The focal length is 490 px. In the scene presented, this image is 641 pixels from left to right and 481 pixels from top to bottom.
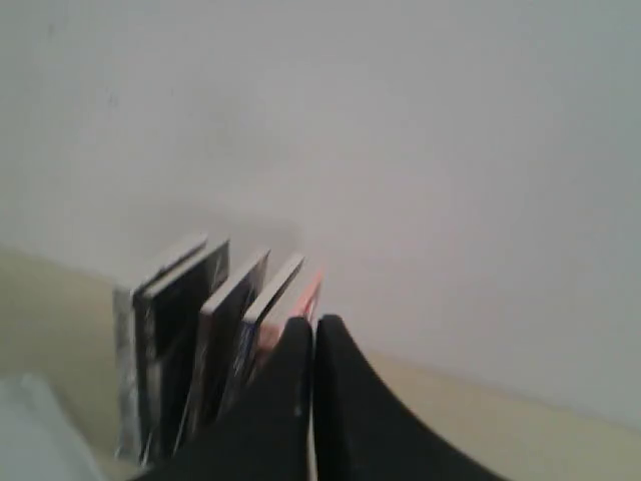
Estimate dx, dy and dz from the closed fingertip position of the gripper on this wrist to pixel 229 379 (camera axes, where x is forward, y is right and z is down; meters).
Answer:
(0.325, -0.079, 0.111)

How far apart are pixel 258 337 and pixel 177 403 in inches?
5.64

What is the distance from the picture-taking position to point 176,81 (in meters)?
0.678

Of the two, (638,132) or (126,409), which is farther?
(638,132)

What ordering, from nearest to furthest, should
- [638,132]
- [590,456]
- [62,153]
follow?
[638,132] → [590,456] → [62,153]

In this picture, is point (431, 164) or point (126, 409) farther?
point (431, 164)

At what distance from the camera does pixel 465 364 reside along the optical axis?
0.697 meters

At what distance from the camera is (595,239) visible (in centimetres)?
58.7

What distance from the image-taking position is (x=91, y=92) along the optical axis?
0.723m

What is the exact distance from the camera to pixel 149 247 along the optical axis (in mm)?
790

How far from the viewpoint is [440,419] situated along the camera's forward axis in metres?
0.618

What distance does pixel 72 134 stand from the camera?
2.487ft

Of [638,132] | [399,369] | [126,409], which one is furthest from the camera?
[399,369]

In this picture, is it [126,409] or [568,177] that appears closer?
[126,409]

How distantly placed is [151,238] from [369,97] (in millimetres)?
412

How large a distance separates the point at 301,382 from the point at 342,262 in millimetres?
613

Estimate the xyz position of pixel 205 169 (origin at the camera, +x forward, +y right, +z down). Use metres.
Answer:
(0.711, -0.163, -0.072)

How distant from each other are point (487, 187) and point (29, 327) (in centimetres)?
63.2

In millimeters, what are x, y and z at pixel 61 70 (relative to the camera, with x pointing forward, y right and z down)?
(726, -375, -217)

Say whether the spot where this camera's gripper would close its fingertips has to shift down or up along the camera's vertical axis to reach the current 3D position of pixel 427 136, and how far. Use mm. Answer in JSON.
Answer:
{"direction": "up", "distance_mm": 133}

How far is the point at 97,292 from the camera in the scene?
78.6 centimetres

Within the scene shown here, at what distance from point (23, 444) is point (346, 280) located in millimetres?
418

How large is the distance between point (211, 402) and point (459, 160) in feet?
1.279

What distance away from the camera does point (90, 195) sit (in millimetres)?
789

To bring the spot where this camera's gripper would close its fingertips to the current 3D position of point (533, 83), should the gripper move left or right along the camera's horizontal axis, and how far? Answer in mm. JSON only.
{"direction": "right", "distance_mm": 238}

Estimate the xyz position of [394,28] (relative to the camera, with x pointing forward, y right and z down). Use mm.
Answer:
(576, 87, -222)

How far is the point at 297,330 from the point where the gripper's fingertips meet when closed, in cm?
1.6
